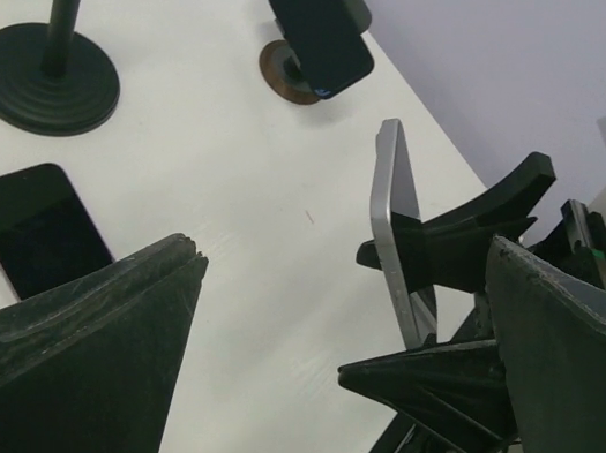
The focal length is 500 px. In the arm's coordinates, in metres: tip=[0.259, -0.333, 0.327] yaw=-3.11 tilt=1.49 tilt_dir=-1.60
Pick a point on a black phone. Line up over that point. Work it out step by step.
Black phone: pixel (24, 205)
Where the gripper would land: (120, 402)
Offset right in the picture ≈ -0.106 m
Offset up in the picture ≈ 0.128 m
Picture right, in the arm's axes = (cos(yaw), sin(yaw)) = (cos(-3.11), sin(-3.11)) = (-1.000, -0.032)
Picture up, in the arm's axes = (-sin(yaw), cos(yaw)) = (0.032, -1.000)
Move = offset right × picture right + offset up × picture up = -0.106 × (-1.000, -0.032) + 0.128 × (0.032, -1.000) = (0.110, -0.125) m
New position = tip + move = (0.259, -0.333) + (0.110, -0.125) = (0.369, -0.458) m
Length of the move = √(0.110² + (-0.125)²) = 0.167 m
Lined up already (within 0.02 m)? 0.167 ≥ 0.02, so no
